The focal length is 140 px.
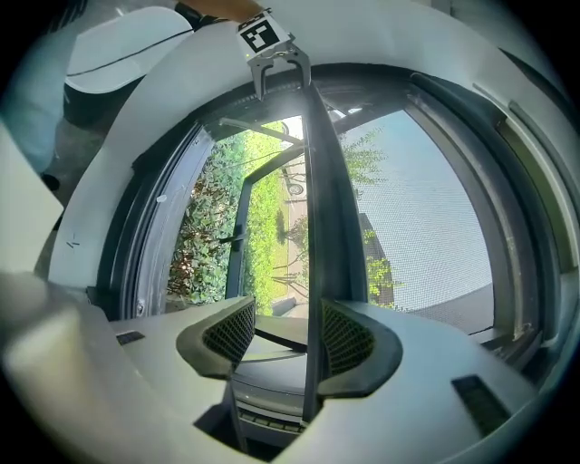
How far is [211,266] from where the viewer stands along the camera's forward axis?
0.556 meters

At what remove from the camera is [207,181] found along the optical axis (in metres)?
0.575

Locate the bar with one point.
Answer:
(323, 198)

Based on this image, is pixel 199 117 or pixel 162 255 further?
pixel 199 117

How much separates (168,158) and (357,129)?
607 millimetres

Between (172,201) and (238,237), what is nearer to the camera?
(172,201)

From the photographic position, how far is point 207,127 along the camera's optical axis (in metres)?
0.404

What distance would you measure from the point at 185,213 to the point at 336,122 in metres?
0.659

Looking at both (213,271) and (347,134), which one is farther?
(213,271)

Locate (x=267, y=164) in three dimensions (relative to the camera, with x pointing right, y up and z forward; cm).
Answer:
(-9.3, 30.3, 59.9)

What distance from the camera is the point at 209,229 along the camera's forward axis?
22.69 inches

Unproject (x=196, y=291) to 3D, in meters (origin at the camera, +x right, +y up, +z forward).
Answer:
(-0.369, -0.248, 0.467)

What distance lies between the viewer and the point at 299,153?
0.519 m

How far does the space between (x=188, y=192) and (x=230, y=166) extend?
0.414 metres

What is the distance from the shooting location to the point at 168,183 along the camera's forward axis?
289 millimetres

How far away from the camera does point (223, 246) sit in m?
0.638

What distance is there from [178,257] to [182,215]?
0.621ft

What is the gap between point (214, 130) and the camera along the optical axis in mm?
438
